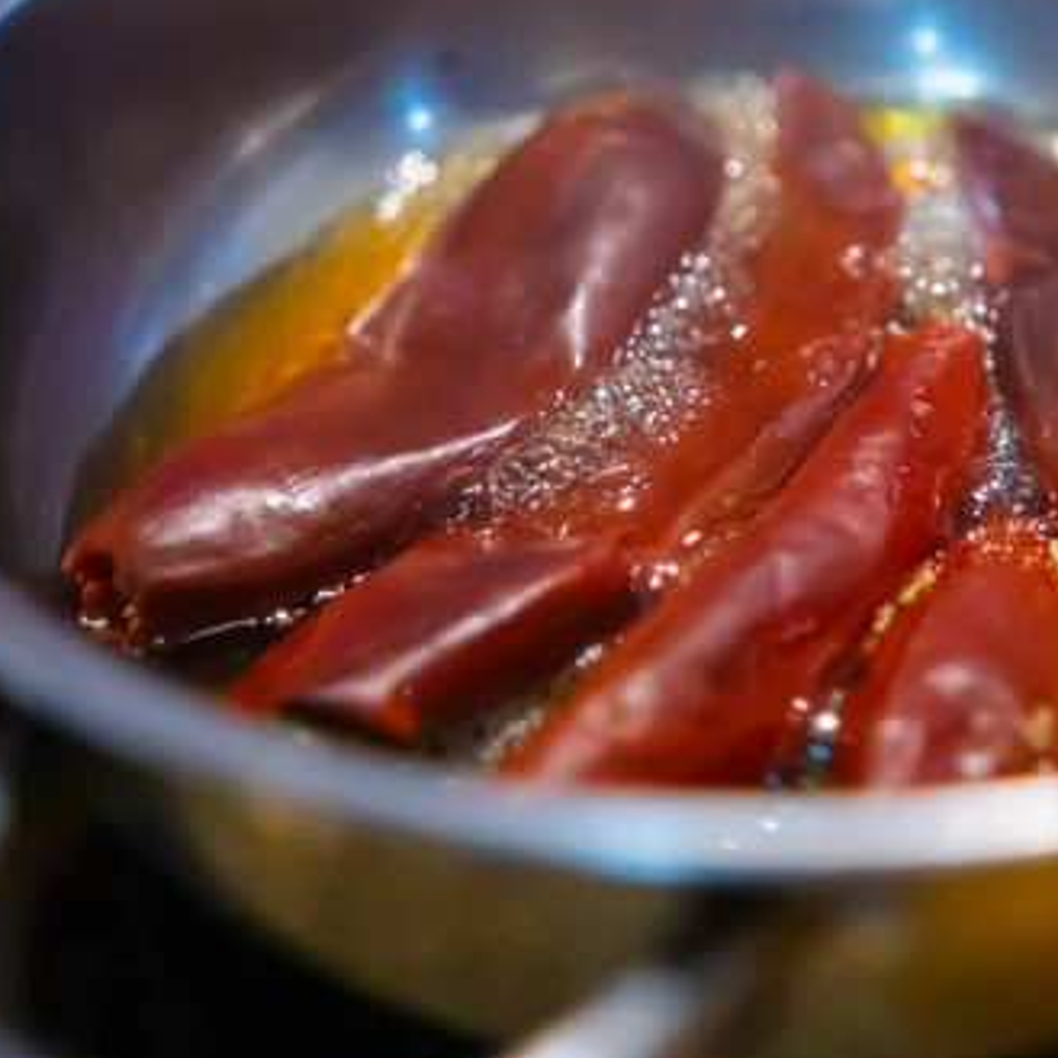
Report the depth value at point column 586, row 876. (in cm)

Around 26 cm.

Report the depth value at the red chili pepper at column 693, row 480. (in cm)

Around 35 cm.

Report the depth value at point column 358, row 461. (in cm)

Around 35 cm.

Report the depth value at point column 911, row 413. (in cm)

Around 35 cm.

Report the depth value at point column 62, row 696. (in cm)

Around 27 cm.

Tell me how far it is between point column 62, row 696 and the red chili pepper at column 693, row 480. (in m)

Straight line: 0.10 m.

